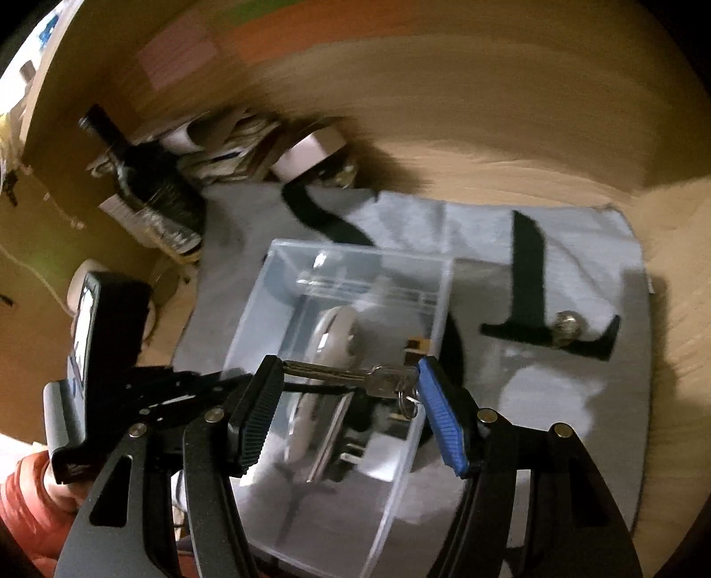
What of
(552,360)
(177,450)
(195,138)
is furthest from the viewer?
(195,138)

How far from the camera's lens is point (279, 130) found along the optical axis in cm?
27.7

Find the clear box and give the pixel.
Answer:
(356,258)

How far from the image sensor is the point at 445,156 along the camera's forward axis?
28.4cm

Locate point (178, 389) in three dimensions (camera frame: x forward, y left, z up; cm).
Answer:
(16.4, 12.2, -6.7)

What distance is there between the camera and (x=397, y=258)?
0.20 m

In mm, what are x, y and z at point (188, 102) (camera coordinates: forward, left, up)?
(274, 231, 283)

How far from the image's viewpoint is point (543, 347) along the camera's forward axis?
191 mm

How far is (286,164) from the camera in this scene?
0.27 meters

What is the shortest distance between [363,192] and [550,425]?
0.968ft

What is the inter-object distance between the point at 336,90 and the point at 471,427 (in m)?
0.32

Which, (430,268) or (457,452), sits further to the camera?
(430,268)

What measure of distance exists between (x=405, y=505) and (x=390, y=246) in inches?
9.58

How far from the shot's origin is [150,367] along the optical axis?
17.2 centimetres

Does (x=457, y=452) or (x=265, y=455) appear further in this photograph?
(x=265, y=455)

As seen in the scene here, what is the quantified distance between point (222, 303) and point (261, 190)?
0.456ft

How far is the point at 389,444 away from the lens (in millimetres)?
171

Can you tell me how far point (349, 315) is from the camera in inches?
8.58

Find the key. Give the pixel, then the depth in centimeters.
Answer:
[351, 378], 11.4 centimeters
